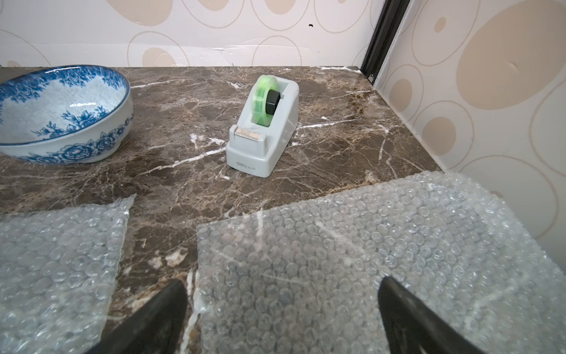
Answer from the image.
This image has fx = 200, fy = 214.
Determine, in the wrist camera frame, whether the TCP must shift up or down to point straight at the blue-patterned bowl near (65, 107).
up

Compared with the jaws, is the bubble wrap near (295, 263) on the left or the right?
right

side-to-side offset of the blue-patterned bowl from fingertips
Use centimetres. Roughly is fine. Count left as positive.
24

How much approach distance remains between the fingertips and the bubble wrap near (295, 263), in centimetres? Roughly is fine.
5

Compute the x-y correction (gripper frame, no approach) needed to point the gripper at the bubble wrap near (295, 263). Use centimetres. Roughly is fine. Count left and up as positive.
(-1, -4)

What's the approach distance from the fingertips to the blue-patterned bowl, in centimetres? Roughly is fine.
16

